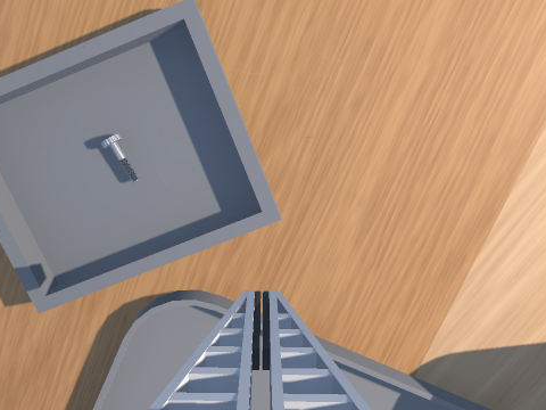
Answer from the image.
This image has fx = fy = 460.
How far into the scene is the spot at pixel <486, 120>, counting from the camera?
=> 232 millimeters
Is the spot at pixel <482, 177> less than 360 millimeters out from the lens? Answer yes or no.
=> yes
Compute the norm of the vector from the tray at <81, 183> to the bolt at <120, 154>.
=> 28 millimeters
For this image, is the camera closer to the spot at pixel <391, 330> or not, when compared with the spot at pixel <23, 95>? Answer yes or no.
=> no
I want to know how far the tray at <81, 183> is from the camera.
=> 228 millimeters
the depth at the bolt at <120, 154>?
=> 219 millimeters
